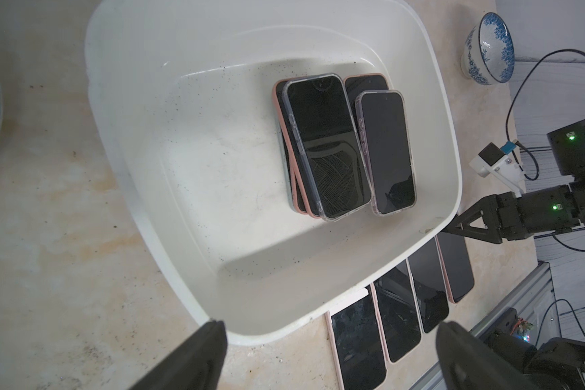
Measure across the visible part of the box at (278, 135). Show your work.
Physical size ≈ 35.3 cm
Opposite edges: (121, 190), (442, 78)
Size in pixels = √((442 − 121)² + (190 − 78)²) = 340 px
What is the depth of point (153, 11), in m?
0.160
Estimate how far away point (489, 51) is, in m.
0.453
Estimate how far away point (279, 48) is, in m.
0.264
